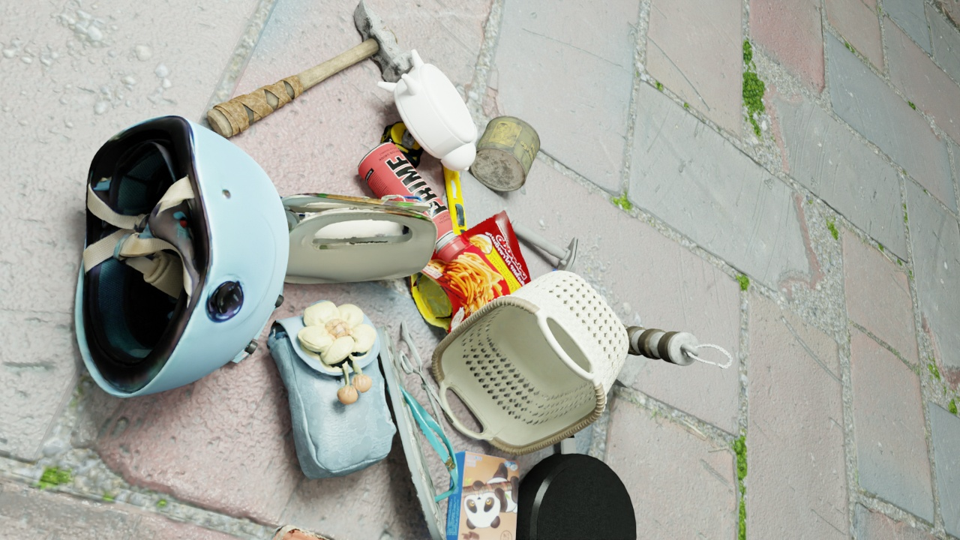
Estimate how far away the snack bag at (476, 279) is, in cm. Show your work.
Edge pixels: (416, 306), (518, 242)
True span parallel to the image plane ≈ 17.1 cm
Span in pixels = √((518 − 416)² + (306 − 242)²) = 120 px
Focal length ≈ 690 px
Distance from the camera = focal length × true span ÷ span in pixels = 690 × 17.1 ÷ 120 = 98.3 cm
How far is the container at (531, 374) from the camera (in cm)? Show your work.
Edge pixels: (450, 422), (614, 313)
True span parallel to the image plane ≈ 24.5 cm
Span in pixels = √((614 − 450)² + (422 − 313)²) = 197 px
Distance from the camera = focal length × true span ÷ span in pixels = 690 × 24.5 ÷ 197 = 85.8 cm
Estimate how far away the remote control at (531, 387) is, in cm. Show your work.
Edge pixels: (502, 378), (564, 393)
True span parallel to the image plane ≈ 9.3 cm
Span in pixels = √((564 − 502)² + (393 − 378)²) = 64 px
Distance from the camera = focal length × true span ÷ span in pixels = 690 × 9.3 ÷ 64 = 100.3 cm
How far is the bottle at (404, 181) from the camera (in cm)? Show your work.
Edge pixels: (369, 151), (457, 256)
True span parallel to the image plane ≈ 18.2 cm
Span in pixels = √((457 − 369)² + (256 − 151)²) = 137 px
Distance from the camera = focal length × true span ÷ span in pixels = 690 × 18.2 ÷ 137 = 91.7 cm
